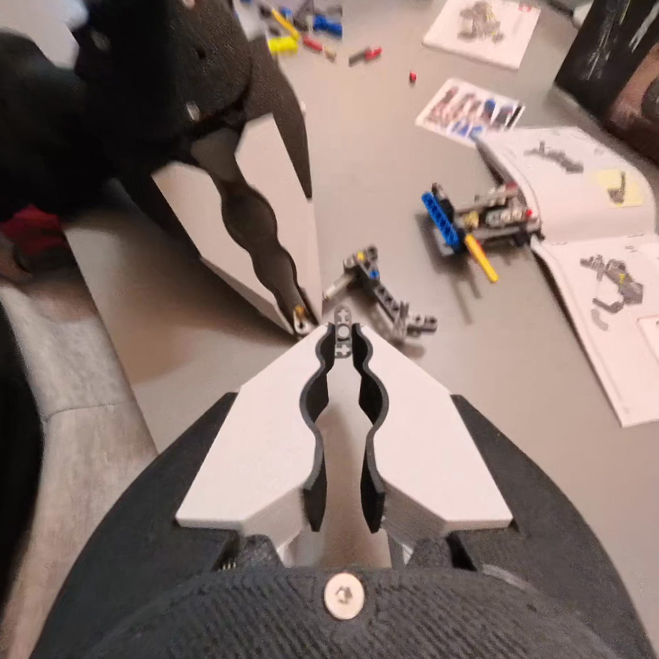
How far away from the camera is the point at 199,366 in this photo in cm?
20.1

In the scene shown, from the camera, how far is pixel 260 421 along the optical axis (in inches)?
3.30

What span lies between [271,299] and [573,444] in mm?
186

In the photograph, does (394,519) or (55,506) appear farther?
(55,506)

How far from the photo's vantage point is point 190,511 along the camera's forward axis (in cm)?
6.3

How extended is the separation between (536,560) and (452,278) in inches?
8.03

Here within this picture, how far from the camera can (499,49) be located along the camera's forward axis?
38.5cm

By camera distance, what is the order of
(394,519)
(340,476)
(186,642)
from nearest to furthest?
(186,642) < (394,519) < (340,476)

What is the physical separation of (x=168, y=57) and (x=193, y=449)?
170mm

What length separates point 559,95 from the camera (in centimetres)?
35.0

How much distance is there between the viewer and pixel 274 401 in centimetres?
9.1

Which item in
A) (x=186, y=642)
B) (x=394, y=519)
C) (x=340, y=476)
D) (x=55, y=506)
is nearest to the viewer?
(x=186, y=642)

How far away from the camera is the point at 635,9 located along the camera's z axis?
27.8 cm

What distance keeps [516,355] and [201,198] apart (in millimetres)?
198

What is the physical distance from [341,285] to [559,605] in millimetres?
189

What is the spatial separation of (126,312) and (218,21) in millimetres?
155

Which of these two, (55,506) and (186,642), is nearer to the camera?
(186,642)

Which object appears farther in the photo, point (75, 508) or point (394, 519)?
point (75, 508)

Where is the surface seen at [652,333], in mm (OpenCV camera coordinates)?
(210, 4, 214)

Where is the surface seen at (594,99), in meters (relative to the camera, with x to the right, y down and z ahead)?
(0.243, -0.207, 0.322)

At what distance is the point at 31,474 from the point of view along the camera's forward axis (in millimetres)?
214

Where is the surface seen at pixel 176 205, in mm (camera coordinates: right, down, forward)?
(-74, -59, 176)

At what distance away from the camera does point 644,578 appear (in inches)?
5.84
